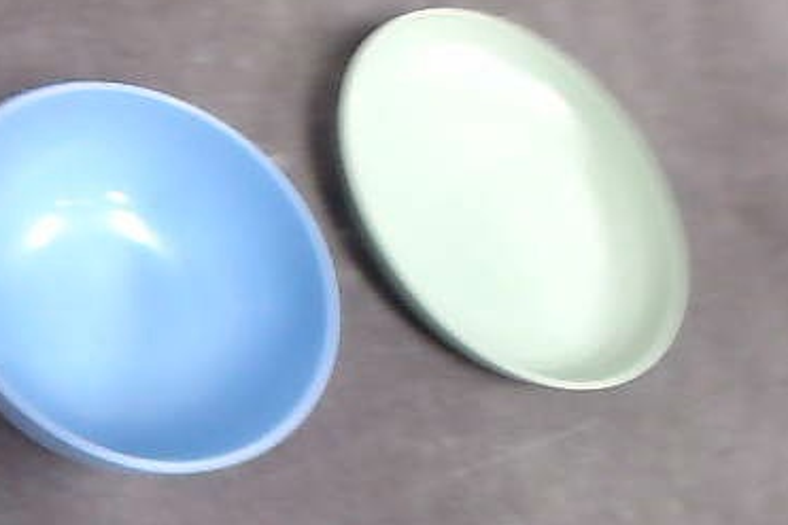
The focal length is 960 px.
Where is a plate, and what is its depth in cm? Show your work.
Location: (512, 190)
Edge pixels: (389, 22), (627, 379)
Size in the image = sqrt((627 - 389)**2 + (379 - 22)**2) = 429 px
Real size ~ 20.1 cm
Distance = focal length * real size / size in the image = 960 * 20.1 / 429 = 45.0 cm
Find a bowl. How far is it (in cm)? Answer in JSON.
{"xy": [134, 271], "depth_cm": 36.2}
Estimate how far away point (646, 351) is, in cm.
46.3
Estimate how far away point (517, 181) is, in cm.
49.3
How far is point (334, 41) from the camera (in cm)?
47.0
